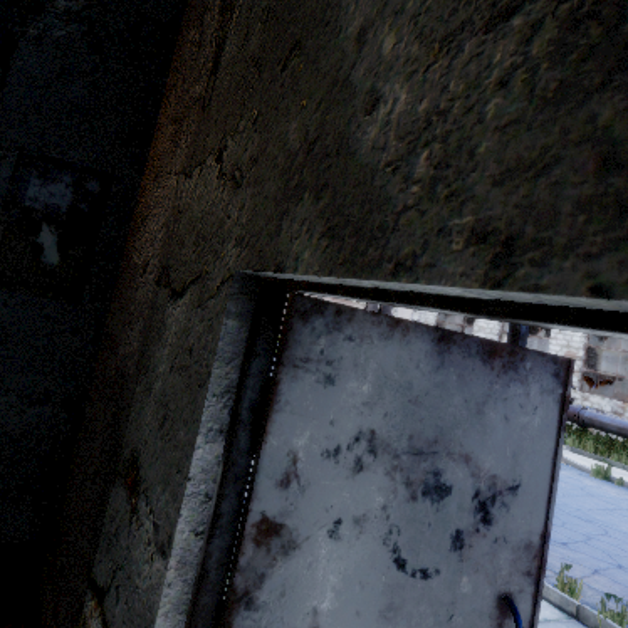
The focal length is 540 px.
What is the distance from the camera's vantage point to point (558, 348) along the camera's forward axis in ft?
90.2

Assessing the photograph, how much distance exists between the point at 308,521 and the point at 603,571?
7.20 metres

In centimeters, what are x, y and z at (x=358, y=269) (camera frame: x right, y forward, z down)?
(9, 122, -11)

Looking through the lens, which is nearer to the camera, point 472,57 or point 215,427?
point 472,57

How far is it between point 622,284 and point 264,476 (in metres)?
1.34

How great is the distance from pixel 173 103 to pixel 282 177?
1.80 meters

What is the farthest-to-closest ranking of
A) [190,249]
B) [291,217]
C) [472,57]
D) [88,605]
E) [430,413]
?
[88,605], [190,249], [430,413], [291,217], [472,57]

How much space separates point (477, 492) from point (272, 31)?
73.1 inches

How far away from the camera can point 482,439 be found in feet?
7.04

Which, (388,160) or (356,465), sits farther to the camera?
(356,465)

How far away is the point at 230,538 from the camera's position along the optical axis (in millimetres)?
1843

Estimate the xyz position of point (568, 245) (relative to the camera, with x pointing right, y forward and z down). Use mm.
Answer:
(356, 820, -104)

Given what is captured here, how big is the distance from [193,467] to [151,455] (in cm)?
40

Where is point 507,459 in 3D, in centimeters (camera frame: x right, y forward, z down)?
(69, 219, 51)

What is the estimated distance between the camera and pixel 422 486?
2.06 m

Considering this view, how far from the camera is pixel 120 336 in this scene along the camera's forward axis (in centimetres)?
291

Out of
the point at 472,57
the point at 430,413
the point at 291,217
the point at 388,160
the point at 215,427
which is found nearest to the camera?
the point at 472,57

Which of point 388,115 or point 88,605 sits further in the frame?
point 88,605

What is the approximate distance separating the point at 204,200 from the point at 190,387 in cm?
78

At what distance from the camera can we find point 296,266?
144cm

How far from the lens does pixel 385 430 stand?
6.53ft

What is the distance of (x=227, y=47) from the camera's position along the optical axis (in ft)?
7.69

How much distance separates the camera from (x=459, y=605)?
2143mm
